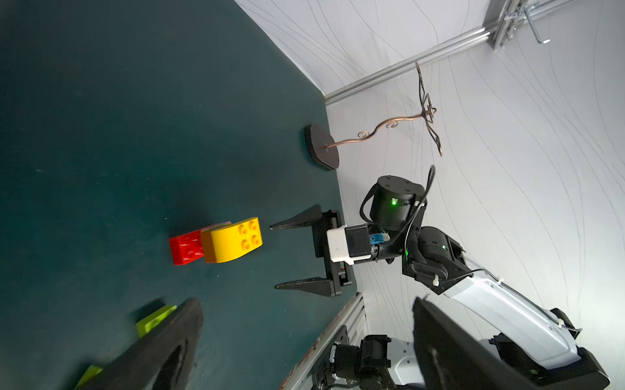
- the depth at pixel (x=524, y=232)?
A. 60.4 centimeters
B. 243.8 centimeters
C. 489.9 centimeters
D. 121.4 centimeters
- A.
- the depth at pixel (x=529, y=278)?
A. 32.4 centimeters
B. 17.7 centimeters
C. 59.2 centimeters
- C.
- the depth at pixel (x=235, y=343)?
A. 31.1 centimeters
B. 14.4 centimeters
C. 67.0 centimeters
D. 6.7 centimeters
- A.
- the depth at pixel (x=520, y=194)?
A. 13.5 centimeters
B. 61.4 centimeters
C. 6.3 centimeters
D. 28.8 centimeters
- B.
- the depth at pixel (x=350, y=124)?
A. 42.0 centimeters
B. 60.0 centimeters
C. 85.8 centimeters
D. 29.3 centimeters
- C.
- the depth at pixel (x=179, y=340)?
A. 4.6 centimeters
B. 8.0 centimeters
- B.
